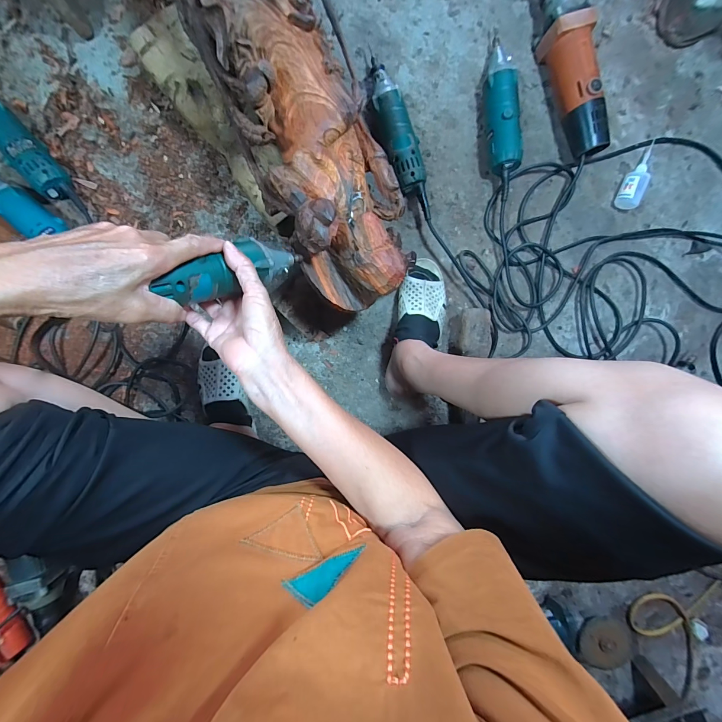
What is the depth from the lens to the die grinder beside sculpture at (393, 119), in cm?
54.7
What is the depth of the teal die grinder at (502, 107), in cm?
54.7
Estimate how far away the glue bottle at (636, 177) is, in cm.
57.5
